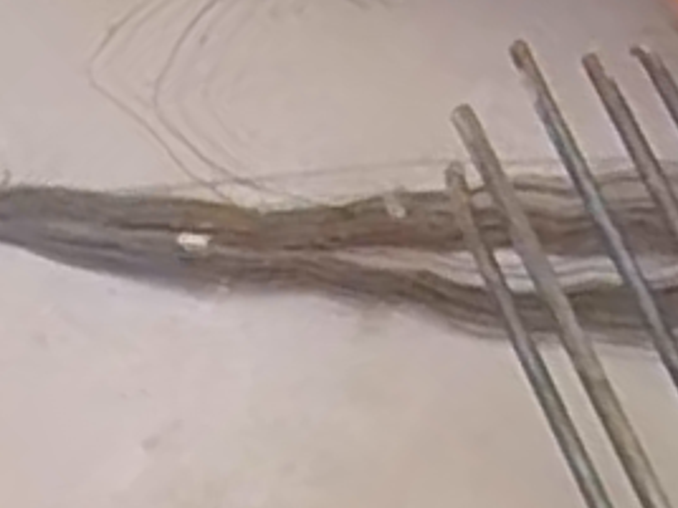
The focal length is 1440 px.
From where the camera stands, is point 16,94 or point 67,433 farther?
point 16,94

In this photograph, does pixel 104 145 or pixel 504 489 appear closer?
pixel 504 489

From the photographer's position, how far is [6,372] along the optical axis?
879 millimetres

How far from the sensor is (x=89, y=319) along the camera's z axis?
895 mm

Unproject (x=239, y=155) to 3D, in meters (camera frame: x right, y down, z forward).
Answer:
(-0.066, -0.065, 0.950)

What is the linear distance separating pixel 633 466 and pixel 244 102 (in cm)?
47.4

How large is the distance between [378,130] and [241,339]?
17.5cm

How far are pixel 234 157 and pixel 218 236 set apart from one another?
67 millimetres

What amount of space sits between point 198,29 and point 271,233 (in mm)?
176

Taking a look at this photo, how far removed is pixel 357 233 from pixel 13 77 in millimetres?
258

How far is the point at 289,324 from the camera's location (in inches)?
35.20

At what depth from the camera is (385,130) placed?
3.142 ft

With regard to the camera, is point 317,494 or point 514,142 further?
point 514,142

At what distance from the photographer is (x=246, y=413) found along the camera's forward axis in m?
0.872

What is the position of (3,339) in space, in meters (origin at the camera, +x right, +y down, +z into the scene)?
(-0.205, 0.053, 0.889)

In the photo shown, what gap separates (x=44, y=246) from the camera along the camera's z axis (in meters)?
0.926

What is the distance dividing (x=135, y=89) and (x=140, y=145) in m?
0.044

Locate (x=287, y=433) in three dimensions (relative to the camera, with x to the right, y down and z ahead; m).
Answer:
(-0.031, 0.108, 0.869)

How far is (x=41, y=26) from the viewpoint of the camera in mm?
994

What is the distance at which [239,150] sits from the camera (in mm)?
951

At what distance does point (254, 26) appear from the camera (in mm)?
1006
